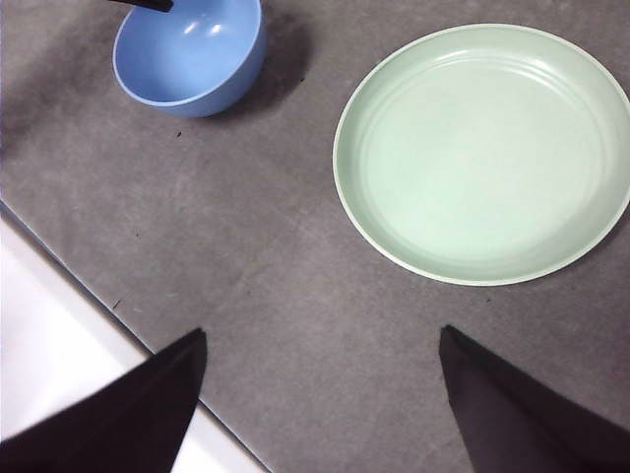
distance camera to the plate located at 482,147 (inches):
13.1
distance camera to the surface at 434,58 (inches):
13.9
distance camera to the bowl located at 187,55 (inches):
16.7
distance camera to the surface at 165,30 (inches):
16.4
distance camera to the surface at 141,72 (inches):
15.1
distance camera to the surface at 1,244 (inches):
16.2
